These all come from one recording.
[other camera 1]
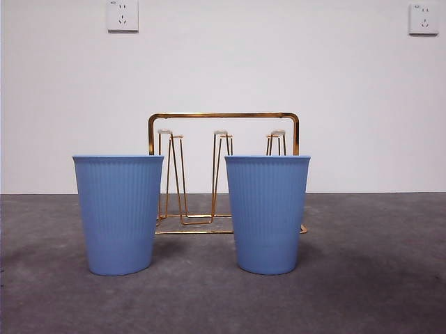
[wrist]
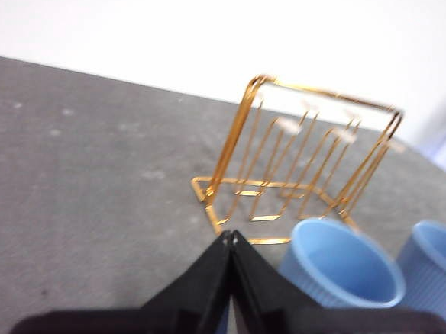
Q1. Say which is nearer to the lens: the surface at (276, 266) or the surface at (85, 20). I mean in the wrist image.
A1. surface at (276, 266)

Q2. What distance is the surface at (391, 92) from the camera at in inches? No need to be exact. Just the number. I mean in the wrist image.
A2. 40

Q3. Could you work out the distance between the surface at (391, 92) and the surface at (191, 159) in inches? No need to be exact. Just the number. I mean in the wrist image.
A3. 30

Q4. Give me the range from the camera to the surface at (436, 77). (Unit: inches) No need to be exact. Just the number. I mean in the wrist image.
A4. 41

